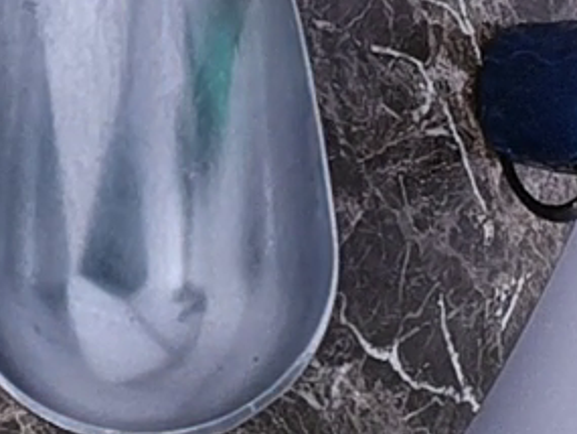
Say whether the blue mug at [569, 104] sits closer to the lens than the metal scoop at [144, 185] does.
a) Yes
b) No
b

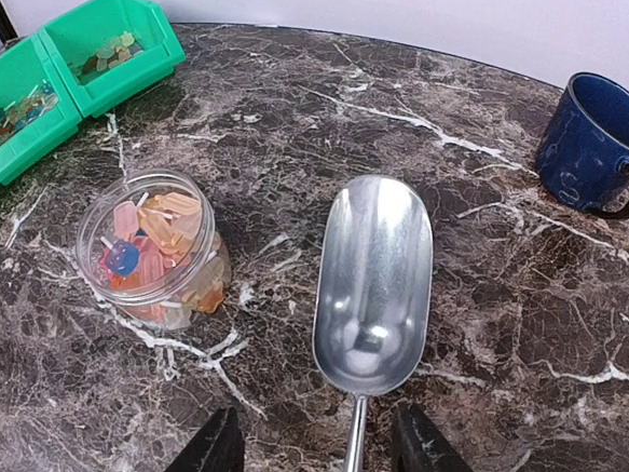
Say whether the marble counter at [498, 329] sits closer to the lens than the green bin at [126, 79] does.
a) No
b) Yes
b

